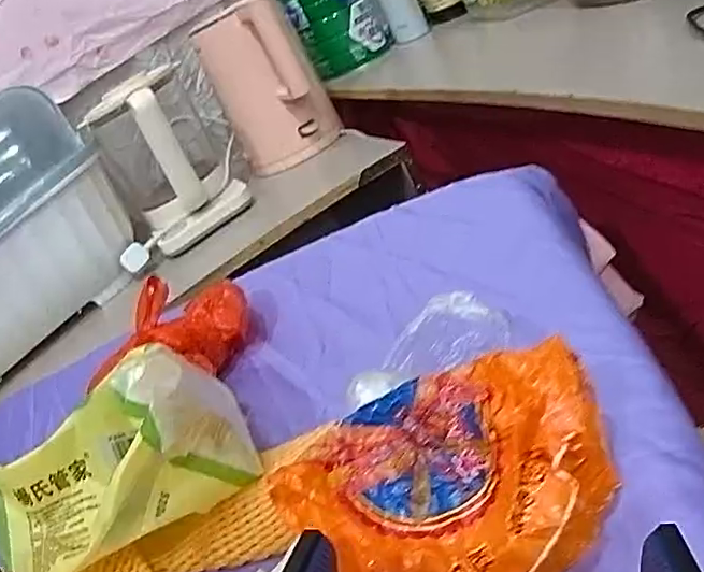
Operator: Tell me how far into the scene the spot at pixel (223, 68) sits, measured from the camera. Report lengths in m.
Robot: It's about 0.875 m away.
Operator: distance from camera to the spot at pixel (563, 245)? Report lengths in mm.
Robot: Estimated at 414 mm.
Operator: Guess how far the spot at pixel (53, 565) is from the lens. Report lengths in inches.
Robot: 11.5 in or so.
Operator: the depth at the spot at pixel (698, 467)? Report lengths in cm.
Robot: The depth is 24.1 cm.
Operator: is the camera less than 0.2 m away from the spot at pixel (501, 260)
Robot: No.
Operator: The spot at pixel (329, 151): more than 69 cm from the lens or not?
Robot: Yes.
